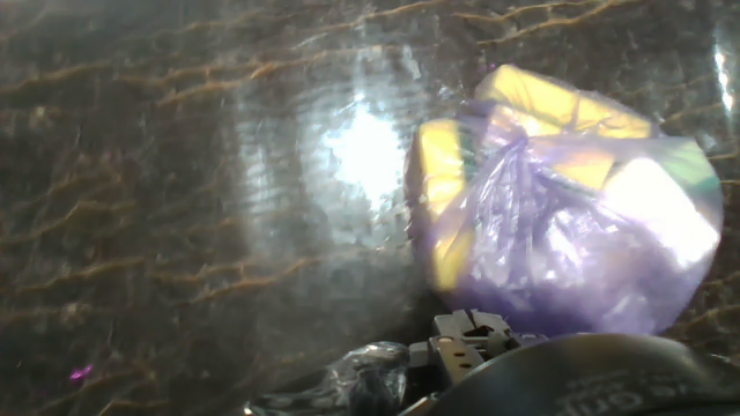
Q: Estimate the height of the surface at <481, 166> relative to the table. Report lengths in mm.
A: Its height is 99 mm.
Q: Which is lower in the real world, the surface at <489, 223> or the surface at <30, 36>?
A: It's the surface at <30, 36>.
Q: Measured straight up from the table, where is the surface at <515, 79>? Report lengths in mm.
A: It's 80 mm up.
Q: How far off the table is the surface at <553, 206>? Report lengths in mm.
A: It's 119 mm up.
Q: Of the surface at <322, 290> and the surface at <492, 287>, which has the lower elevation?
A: The surface at <322, 290> is lower.
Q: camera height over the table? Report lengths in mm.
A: It's 391 mm up.
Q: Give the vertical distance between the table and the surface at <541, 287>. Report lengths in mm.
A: It's 121 mm up.
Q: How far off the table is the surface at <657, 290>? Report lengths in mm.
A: Its height is 120 mm.
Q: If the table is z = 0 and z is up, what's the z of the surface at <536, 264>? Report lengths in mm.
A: It's 120 mm up.
